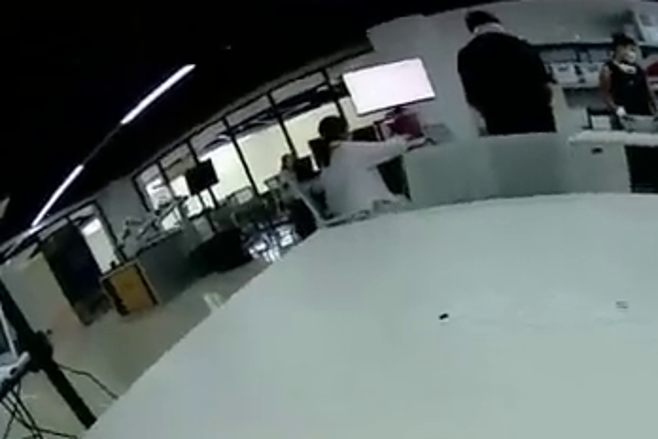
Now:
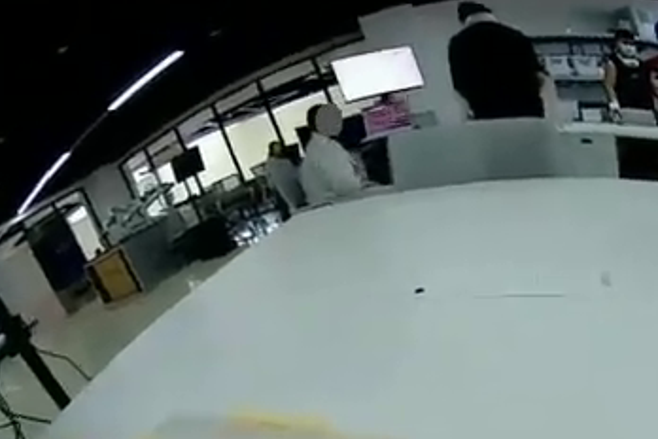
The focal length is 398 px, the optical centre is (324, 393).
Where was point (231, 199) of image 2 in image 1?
[245, 212]
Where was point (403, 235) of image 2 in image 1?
[421, 257]
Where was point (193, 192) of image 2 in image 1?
[207, 204]
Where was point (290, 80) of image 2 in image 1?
[301, 92]
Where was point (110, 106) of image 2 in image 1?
[122, 120]
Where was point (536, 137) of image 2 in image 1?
[548, 152]
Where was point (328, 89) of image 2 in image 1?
[339, 101]
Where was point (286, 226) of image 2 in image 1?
[301, 246]
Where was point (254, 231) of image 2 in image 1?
[268, 244]
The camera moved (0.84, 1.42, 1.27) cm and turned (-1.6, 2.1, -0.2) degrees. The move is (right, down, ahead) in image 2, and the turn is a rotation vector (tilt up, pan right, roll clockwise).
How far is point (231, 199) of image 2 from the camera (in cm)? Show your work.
In image 1: (245, 212)
Lens distortion: too large to triangulate
Depth by eye ~ 431.9 cm
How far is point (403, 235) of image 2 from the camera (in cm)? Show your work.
In image 1: (421, 257)
Lens distortion: too large to triangulate
Depth by eye ~ 57.7 cm
